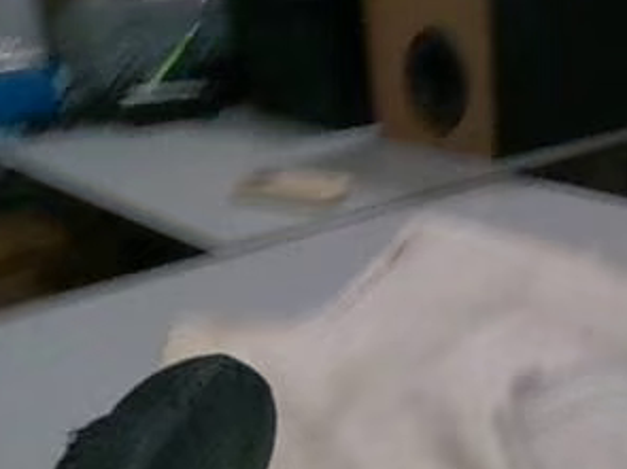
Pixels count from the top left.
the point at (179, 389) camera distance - 88 millimetres
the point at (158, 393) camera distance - 88 millimetres
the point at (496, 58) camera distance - 913 millimetres
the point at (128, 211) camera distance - 910 millimetres
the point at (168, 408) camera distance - 84 millimetres
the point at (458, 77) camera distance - 970 millimetres
